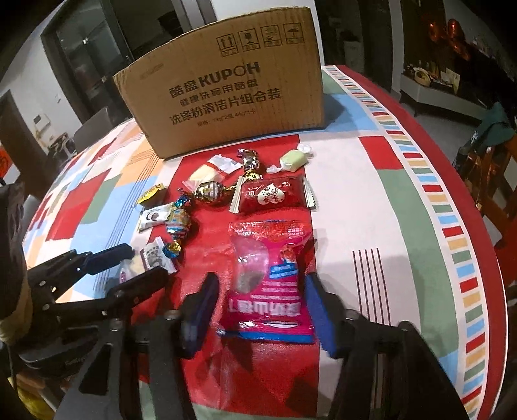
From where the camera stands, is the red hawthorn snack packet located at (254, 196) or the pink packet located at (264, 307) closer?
That's the pink packet.

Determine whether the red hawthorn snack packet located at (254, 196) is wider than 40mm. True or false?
false

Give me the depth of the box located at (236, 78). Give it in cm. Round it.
Maybe 16cm.

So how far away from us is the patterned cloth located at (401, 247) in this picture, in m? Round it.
Its depth is about 0.12m.

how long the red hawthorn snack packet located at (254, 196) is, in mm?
I'd put the red hawthorn snack packet located at (254, 196) at 65mm.

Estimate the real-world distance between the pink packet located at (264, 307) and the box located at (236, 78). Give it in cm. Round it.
Straight line: 21cm.

